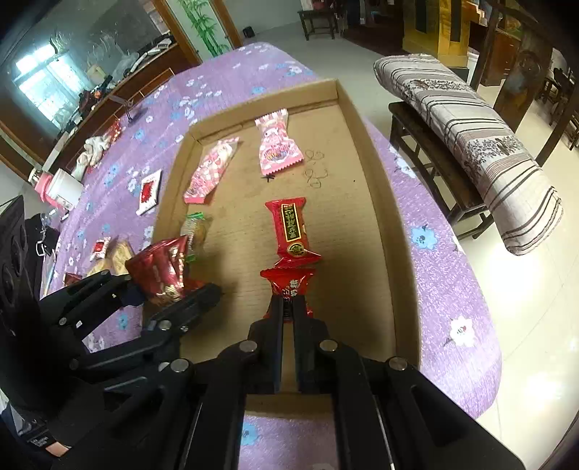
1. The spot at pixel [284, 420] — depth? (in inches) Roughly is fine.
Around 5 inches
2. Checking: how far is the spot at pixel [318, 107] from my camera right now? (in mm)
Around 234 millimeters
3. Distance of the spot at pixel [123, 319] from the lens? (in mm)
Around 209 millimeters
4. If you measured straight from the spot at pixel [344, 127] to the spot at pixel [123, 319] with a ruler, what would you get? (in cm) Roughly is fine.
Around 34 centimeters
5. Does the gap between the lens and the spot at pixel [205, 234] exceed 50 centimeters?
No
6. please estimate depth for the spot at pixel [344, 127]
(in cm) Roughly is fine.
Around 21 centimeters
